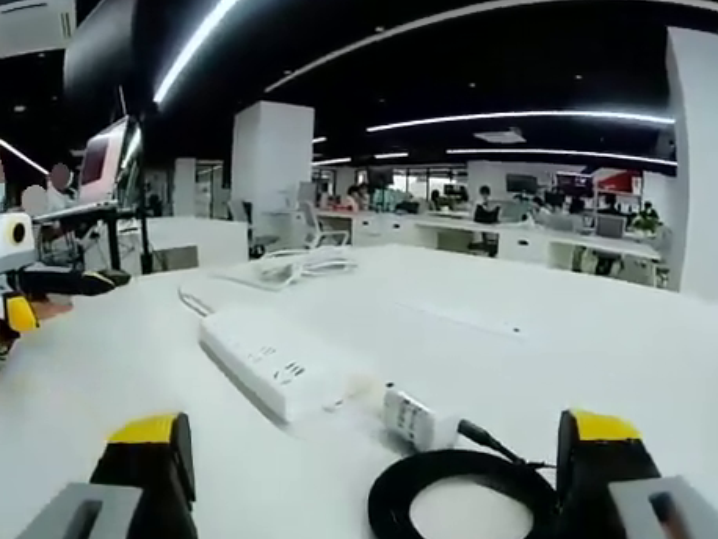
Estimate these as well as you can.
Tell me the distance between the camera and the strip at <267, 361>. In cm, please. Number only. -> 26.5
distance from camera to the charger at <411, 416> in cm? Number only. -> 19.3
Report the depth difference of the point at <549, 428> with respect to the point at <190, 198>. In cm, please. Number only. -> -510.7
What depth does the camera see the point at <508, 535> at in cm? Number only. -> 11.6
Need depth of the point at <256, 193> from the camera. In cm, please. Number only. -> 453.8
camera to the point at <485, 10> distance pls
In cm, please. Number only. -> 207.3
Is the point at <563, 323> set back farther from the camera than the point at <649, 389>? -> yes
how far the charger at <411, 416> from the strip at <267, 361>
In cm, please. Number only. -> 13.2
